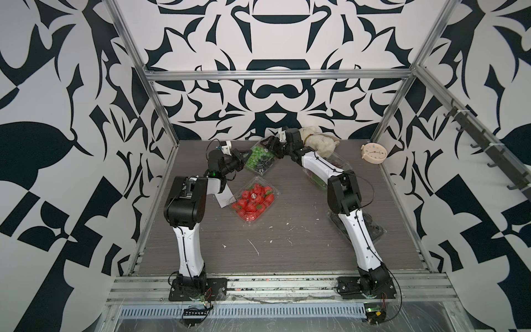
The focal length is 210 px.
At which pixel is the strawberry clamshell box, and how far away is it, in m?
(259, 196), 0.914 m
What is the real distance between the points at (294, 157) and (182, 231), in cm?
48.5
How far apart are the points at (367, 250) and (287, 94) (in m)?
0.757
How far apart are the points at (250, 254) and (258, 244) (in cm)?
4.9
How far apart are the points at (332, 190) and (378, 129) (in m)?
0.741
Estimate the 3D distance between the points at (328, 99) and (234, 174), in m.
0.618
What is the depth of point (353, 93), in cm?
104.4
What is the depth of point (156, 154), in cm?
107.8
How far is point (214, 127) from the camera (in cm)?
119.4
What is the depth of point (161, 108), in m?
1.069
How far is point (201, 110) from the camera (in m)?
1.108
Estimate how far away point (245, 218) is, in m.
0.856
